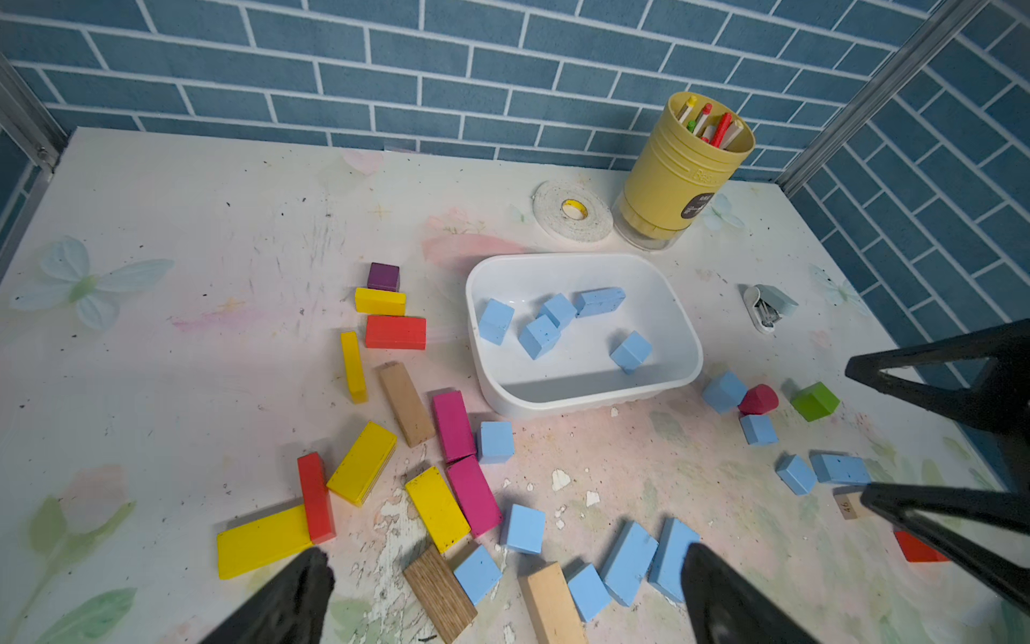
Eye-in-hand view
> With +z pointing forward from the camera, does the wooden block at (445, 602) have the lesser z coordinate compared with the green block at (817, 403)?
Yes.
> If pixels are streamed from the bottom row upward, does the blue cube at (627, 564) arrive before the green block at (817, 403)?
Yes.
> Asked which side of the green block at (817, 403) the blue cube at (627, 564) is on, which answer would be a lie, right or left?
Right.
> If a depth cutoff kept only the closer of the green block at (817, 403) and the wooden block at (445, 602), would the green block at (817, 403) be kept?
No.
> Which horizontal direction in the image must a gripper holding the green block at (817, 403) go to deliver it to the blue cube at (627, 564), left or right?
Left.
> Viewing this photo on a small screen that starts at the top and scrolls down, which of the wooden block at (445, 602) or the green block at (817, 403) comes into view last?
The wooden block.
